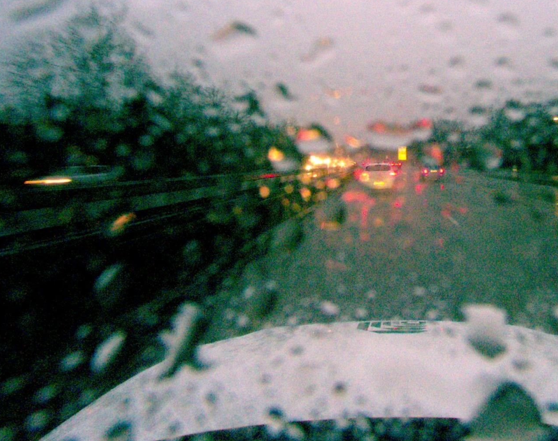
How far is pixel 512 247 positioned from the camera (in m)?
6.67

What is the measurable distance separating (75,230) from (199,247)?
96.1 inches

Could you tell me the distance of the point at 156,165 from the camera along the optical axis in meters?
47.0

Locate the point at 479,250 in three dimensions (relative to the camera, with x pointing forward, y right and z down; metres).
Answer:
(6.75, 3.38, 0.56)

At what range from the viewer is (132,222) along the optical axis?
684 centimetres

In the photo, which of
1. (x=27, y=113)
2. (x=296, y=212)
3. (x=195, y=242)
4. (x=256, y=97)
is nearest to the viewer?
(x=195, y=242)

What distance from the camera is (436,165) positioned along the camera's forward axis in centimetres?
2877

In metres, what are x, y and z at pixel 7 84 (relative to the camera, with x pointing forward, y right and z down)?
(36.55, -19.59, -10.32)

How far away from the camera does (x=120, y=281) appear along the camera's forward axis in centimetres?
608

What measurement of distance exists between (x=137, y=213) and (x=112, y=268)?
0.78 metres

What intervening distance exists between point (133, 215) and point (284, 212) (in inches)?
253

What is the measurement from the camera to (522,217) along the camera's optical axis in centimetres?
988

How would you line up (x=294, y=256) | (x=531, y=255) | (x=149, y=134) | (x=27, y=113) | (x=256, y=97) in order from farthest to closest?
(x=149, y=134), (x=27, y=113), (x=256, y=97), (x=294, y=256), (x=531, y=255)

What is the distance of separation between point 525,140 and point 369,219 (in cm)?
1205

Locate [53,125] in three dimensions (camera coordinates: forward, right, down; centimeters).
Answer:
(3972, -1782, -794)

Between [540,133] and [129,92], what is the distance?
35409 millimetres

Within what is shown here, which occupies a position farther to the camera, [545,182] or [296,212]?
[545,182]

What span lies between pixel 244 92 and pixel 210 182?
3888 millimetres

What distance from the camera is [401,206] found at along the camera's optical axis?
18.5 m

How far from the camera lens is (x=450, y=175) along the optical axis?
1122 inches

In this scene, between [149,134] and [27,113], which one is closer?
[27,113]

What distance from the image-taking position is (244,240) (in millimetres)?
8539

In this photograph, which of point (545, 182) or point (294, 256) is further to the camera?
point (545, 182)
